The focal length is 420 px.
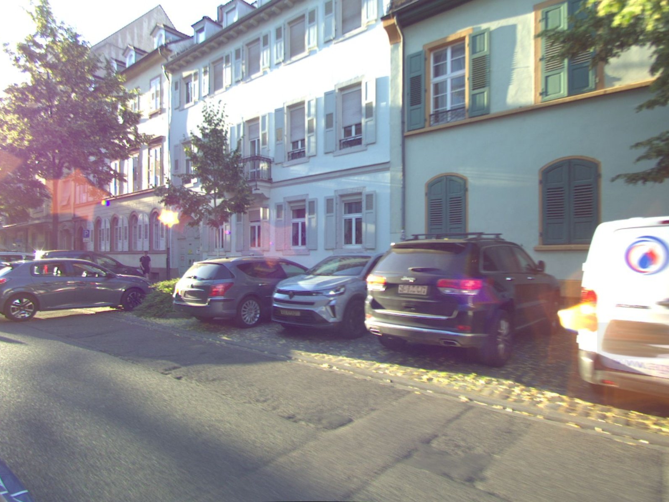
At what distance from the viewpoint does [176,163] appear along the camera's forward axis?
865 inches

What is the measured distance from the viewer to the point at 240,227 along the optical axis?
18.5 metres

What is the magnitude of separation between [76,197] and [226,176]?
25.9m

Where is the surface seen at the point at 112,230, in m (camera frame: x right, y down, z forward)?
(-14.86, -1.36, 27.34)

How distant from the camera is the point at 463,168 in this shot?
12219mm

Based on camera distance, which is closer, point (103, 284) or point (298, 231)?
point (103, 284)

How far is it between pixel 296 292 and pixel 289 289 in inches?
12.3

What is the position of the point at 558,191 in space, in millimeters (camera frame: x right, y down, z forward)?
(5625, -1441, 10718)

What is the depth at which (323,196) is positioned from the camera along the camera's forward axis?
15549mm

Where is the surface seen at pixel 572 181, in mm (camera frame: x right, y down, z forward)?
(5826, -1654, 10502)

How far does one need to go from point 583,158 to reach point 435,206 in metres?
3.93

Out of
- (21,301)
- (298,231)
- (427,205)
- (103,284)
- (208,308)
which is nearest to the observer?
(208,308)

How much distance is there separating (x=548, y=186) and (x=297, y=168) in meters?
8.94

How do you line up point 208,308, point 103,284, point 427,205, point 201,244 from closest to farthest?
point 208,308 < point 103,284 < point 427,205 < point 201,244

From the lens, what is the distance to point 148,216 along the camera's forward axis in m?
24.0

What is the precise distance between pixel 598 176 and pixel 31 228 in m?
42.0

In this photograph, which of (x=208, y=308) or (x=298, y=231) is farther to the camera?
(x=298, y=231)

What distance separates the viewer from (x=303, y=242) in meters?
16.6

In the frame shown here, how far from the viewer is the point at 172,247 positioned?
72.9 ft

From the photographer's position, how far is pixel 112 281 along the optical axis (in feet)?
35.7

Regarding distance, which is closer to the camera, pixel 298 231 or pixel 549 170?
pixel 549 170

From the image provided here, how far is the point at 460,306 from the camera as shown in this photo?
17.3 ft

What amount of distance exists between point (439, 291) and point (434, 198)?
7861 mm
